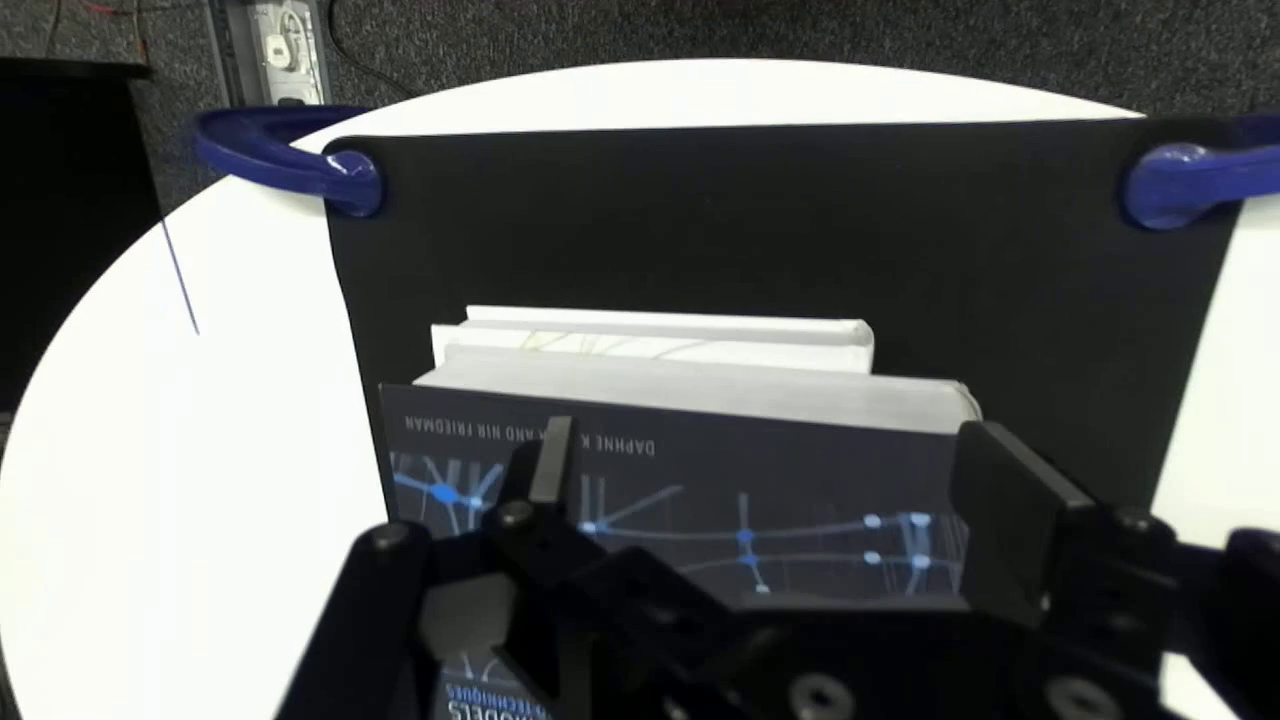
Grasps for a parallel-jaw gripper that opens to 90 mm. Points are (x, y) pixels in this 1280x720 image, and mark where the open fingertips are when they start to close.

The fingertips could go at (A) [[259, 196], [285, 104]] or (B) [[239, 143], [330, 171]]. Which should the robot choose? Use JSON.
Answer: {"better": "A", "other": "too_narrow"}

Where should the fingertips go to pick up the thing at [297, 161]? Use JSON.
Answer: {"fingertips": [[275, 193], [293, 119]]}

